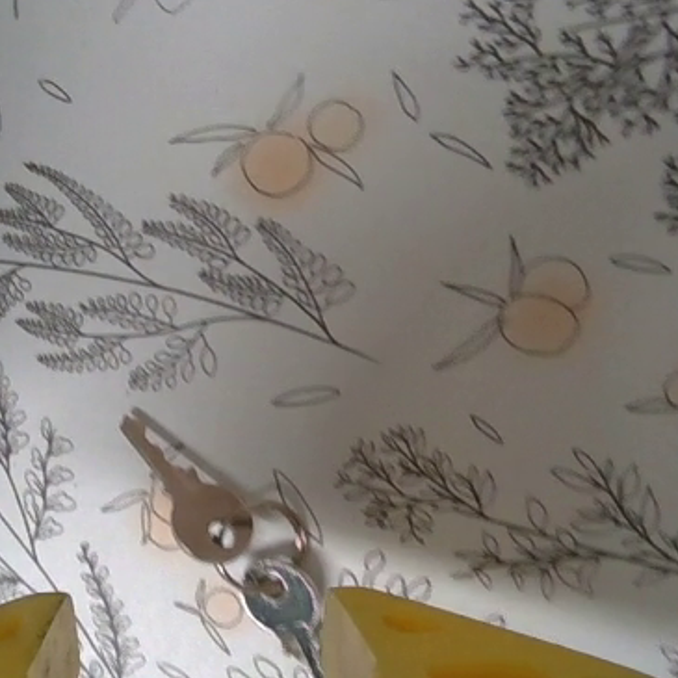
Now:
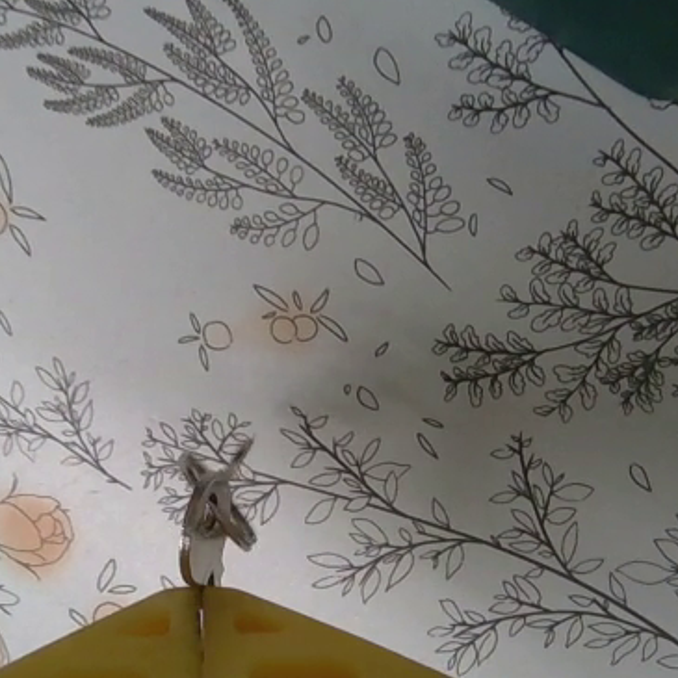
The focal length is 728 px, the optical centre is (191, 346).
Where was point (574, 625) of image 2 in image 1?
out of view
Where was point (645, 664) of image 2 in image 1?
out of view
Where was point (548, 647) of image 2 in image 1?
out of view
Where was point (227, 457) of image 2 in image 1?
out of view
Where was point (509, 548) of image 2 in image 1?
out of view
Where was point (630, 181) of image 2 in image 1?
out of view
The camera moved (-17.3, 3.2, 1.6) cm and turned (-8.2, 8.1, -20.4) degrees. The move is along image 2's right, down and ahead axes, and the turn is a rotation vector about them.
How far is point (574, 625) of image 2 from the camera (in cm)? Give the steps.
Same point in image 1: out of view, so can't triangulate
Depth ≈ 13.5 cm
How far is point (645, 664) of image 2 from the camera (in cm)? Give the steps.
Same point in image 1: out of view, so can't triangulate
Depth ≈ 13.3 cm
